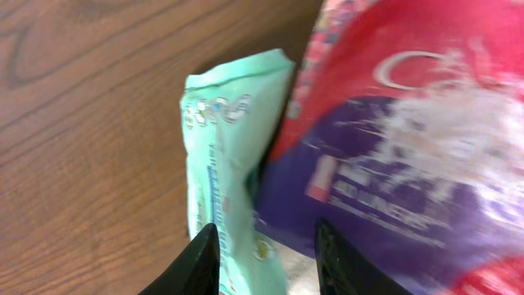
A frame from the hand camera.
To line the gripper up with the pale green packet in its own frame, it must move 36 millimetres up.
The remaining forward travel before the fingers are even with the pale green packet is 58 millimetres.
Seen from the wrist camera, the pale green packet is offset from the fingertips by 14 millimetres to the left.
